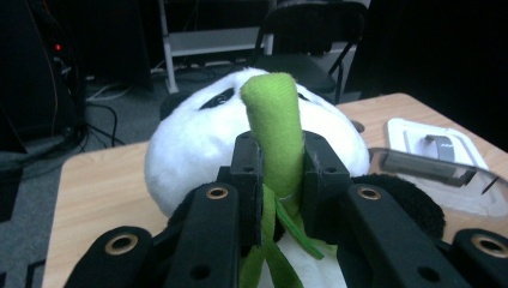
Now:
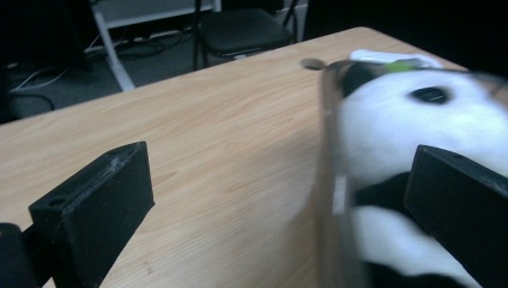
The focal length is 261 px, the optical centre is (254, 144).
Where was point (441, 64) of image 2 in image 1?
[473, 140]
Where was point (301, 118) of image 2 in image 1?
hidden
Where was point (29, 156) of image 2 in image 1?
[129, 176]
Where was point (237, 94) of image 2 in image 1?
hidden
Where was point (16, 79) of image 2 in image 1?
[91, 90]
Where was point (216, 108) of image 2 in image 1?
hidden
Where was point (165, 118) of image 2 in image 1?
hidden
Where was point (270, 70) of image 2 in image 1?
hidden
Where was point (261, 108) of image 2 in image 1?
hidden
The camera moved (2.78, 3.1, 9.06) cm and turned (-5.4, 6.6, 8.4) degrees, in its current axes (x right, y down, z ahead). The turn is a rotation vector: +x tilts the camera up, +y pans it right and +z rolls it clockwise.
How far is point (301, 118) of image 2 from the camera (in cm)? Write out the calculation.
Same point in image 1: hidden, so can't triangulate
Estimated depth ≈ 37.4 cm
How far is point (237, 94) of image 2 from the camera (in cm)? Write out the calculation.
Same point in image 1: hidden, so can't triangulate
Estimated depth ≈ 41.2 cm
